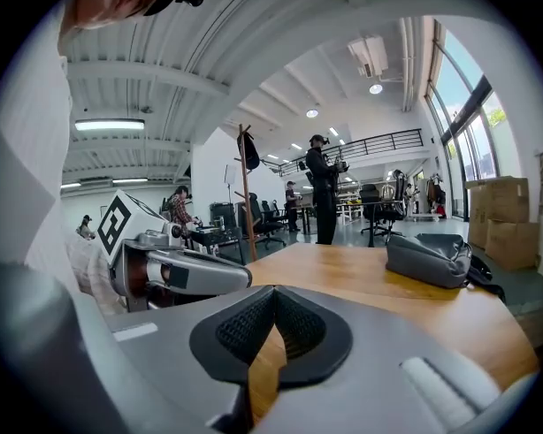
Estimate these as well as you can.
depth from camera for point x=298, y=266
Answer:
0.60 m
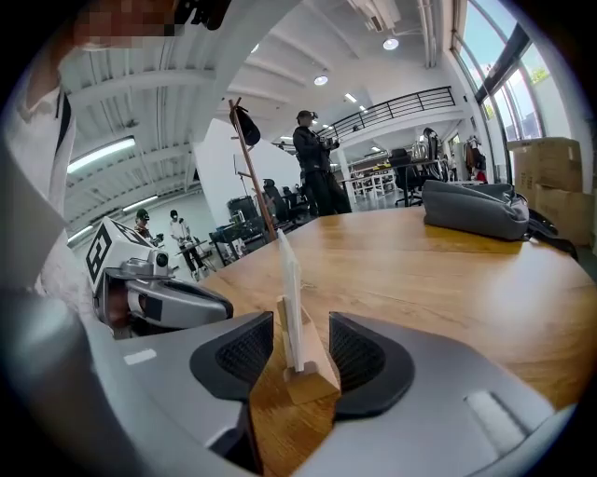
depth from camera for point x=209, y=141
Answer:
2.27 m
